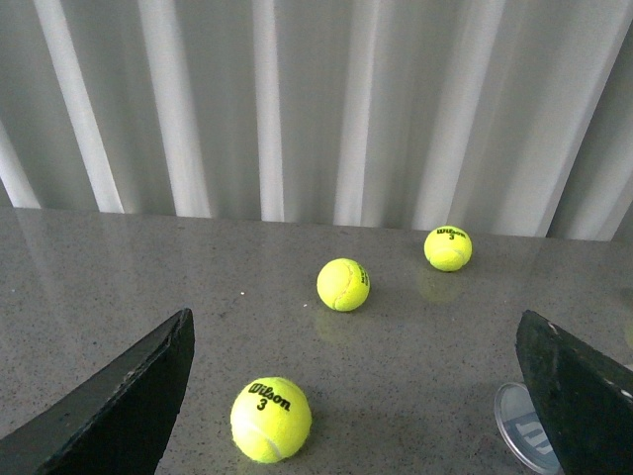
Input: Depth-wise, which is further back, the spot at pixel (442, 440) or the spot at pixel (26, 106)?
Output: the spot at pixel (26, 106)
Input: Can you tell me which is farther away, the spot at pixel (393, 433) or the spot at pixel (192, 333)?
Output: the spot at pixel (393, 433)
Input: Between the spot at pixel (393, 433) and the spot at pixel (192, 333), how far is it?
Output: 32.6 cm
